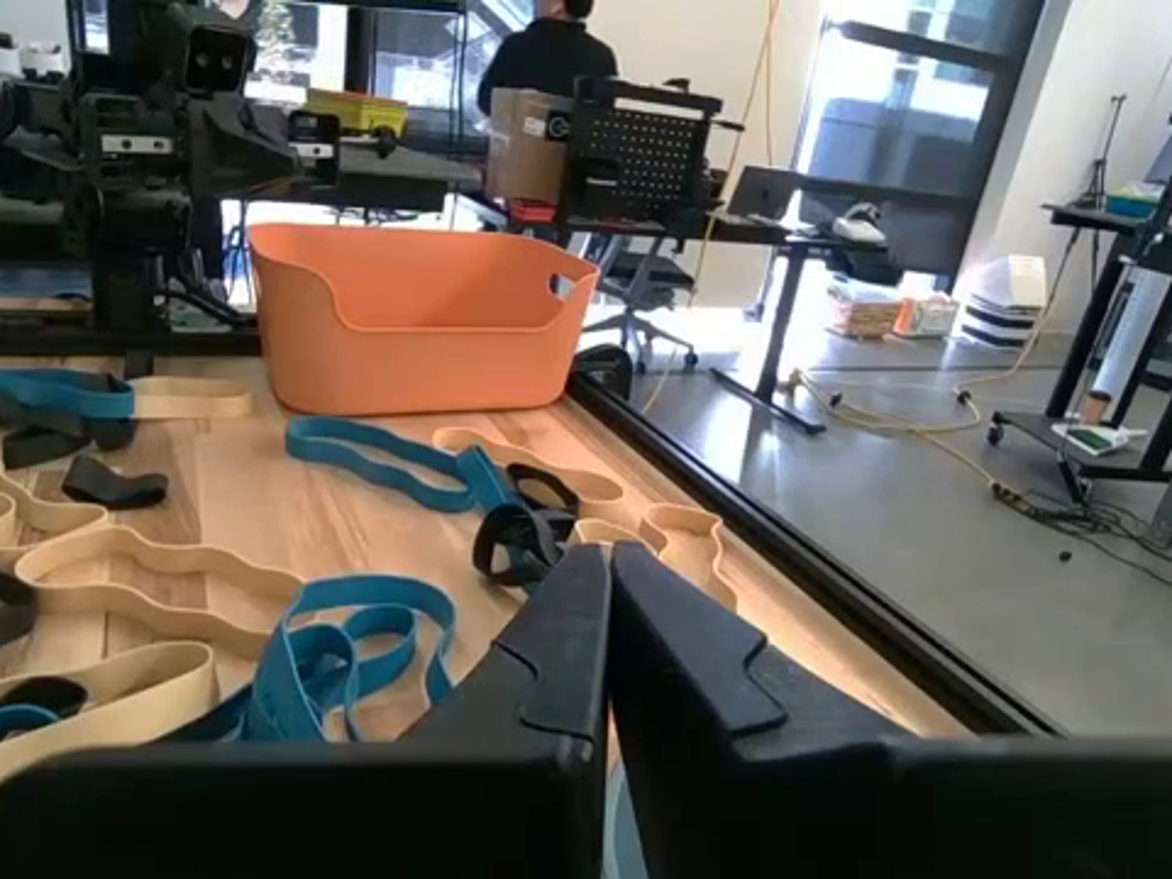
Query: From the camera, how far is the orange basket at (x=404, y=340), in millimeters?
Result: I'd estimate 591 millimeters.
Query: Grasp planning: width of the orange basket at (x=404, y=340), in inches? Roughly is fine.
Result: 10 inches
